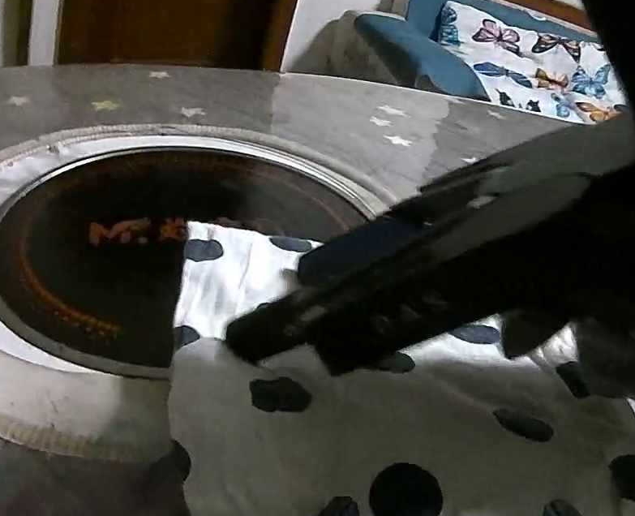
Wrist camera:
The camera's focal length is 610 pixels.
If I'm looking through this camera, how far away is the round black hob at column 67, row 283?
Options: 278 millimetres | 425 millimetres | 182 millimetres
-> 278 millimetres
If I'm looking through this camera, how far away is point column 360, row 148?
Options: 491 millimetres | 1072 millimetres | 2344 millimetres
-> 491 millimetres
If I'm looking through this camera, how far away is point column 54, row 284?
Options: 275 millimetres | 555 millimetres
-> 275 millimetres
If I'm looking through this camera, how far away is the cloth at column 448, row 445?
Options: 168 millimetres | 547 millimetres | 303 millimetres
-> 168 millimetres
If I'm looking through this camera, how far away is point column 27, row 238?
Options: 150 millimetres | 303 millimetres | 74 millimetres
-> 303 millimetres
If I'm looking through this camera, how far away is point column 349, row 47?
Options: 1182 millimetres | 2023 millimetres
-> 2023 millimetres
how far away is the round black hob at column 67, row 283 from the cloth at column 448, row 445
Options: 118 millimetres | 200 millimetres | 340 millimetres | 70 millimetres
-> 200 millimetres
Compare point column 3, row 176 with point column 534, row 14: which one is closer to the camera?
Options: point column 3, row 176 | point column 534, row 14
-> point column 3, row 176
